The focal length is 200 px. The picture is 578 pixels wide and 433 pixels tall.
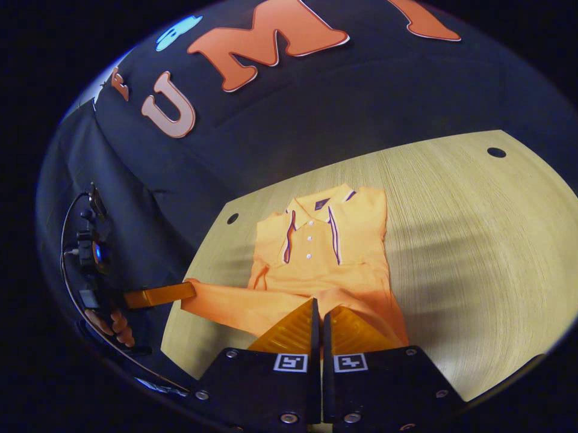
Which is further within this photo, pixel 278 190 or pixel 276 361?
pixel 278 190

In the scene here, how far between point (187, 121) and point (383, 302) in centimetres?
75.5

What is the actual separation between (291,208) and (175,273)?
92.4 centimetres

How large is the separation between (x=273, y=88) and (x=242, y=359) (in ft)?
1.813

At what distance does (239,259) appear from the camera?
1.533 feet

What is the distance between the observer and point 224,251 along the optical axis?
542 millimetres

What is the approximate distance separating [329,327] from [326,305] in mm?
30

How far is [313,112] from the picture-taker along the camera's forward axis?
435 millimetres

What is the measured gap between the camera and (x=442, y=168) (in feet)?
1.028

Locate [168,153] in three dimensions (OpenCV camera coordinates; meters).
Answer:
(-0.505, -0.290, 0.645)

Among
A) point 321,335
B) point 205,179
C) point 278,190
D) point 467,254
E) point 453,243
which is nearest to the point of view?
point 321,335

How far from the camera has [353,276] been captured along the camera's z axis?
26.4 centimetres

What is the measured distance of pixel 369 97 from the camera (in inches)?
14.11

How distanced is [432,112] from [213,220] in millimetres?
948

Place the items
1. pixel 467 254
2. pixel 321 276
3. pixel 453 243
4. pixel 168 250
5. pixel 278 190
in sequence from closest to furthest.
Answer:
1. pixel 467 254
2. pixel 453 243
3. pixel 321 276
4. pixel 278 190
5. pixel 168 250

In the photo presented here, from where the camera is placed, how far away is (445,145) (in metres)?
0.352

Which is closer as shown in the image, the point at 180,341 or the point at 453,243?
the point at 453,243

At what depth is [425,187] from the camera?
1.011ft

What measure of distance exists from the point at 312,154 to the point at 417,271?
0.474 metres

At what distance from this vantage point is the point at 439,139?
0.380 m

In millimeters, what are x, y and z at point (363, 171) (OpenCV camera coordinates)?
(191, -134, 462)

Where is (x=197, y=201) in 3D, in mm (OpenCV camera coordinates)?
(-409, -75, 794)
